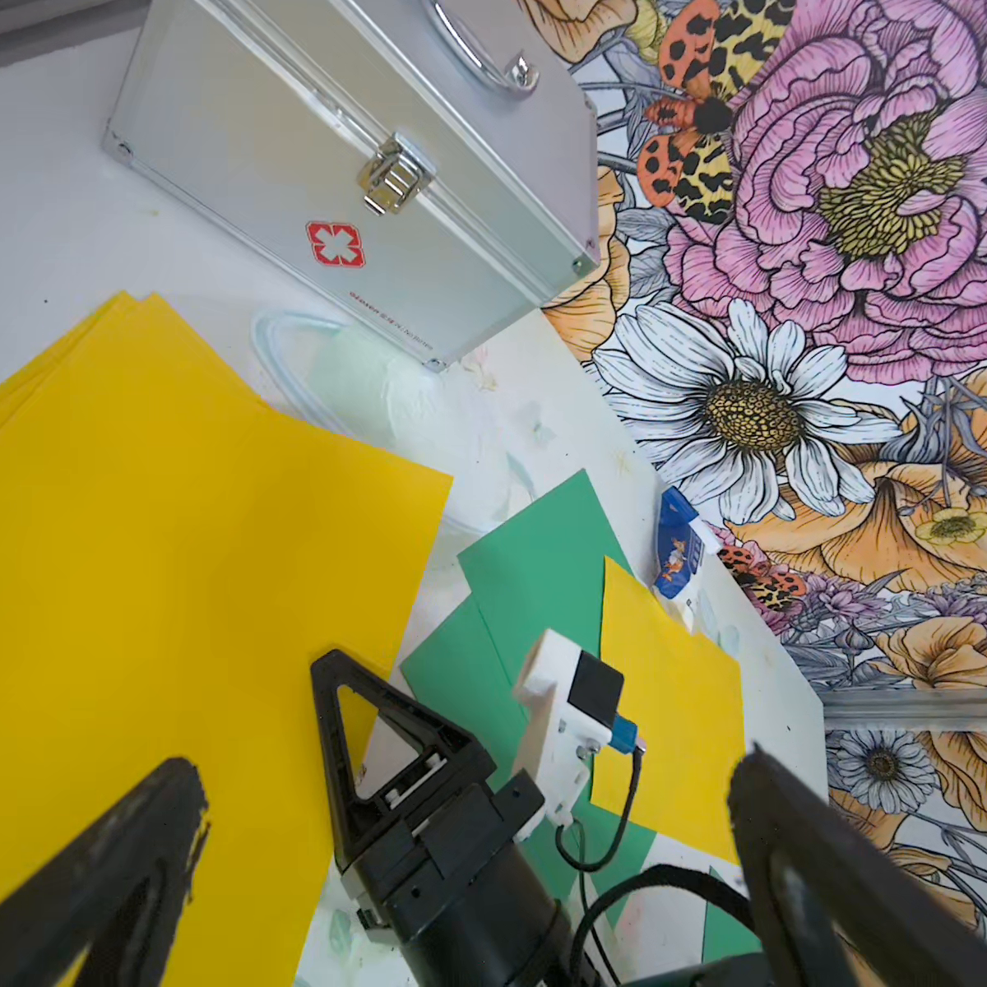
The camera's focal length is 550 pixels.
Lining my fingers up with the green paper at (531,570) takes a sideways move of 4.8 cm right.
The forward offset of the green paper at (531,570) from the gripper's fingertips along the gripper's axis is 32.2 cm.
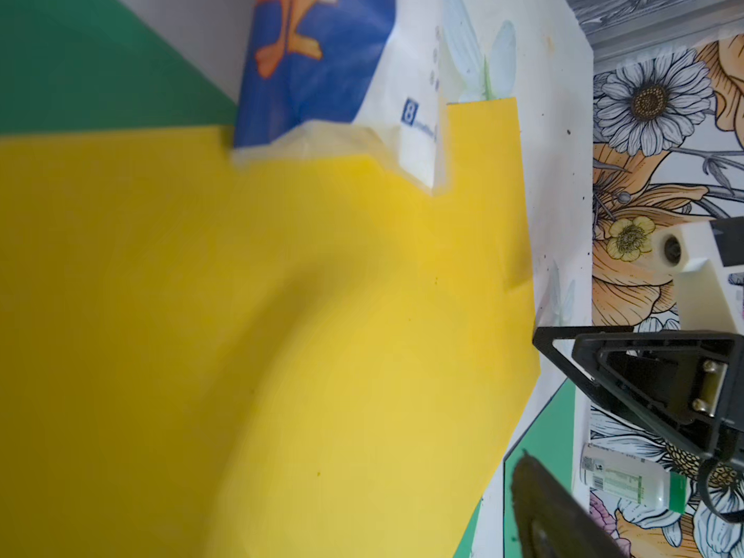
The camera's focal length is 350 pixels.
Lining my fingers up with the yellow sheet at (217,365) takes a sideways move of 4.4 cm left.
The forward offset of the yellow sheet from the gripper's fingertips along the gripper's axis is 0.9 cm.
